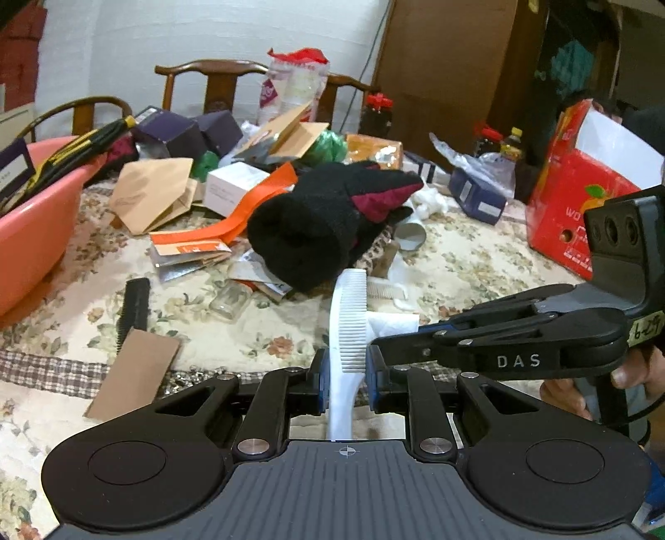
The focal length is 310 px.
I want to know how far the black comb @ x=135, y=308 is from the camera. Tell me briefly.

Somewhere near 0.205 m.

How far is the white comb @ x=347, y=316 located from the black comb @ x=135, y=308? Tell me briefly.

My estimate is 0.169 m.

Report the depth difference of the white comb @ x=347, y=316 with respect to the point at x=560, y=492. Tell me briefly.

Close to 0.142 m.

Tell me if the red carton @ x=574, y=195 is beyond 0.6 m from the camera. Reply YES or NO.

NO

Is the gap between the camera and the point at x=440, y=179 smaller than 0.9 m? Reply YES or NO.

YES

